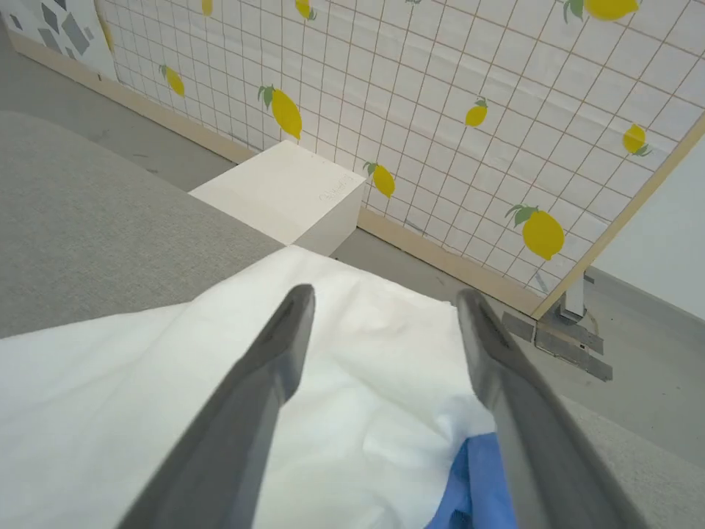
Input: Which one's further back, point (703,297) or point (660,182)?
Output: Point (703,297)
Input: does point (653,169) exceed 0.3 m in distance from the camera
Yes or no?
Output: Yes
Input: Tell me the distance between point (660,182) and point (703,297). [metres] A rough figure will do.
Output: 0.44 m
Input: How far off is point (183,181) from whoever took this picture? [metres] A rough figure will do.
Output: 0.92 m
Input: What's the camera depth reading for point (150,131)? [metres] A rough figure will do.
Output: 1.03 m
